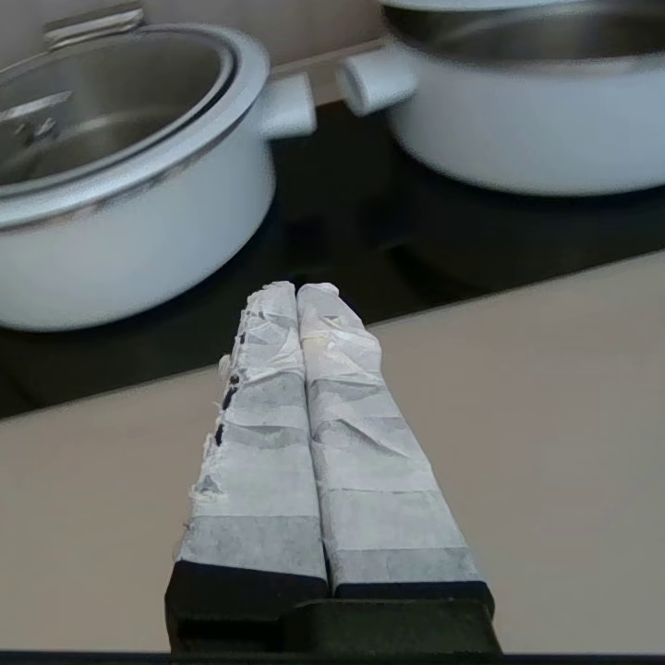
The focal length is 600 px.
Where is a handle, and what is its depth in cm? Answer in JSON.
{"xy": [378, 79], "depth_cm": 49.0}
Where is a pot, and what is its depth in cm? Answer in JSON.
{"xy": [583, 98], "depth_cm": 41.8}
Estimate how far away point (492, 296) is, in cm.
42.2
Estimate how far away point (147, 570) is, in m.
0.34
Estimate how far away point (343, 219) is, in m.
0.51
